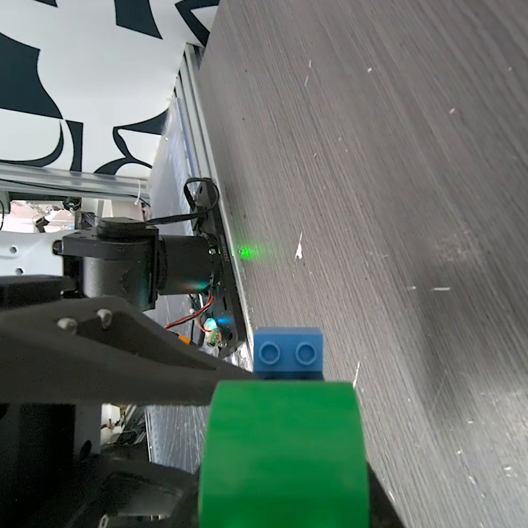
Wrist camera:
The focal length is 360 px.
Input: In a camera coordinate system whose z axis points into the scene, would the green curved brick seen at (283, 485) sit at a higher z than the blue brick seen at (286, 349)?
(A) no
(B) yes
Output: (A) no
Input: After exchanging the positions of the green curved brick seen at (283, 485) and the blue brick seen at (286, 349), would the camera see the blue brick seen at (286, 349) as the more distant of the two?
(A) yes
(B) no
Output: (B) no
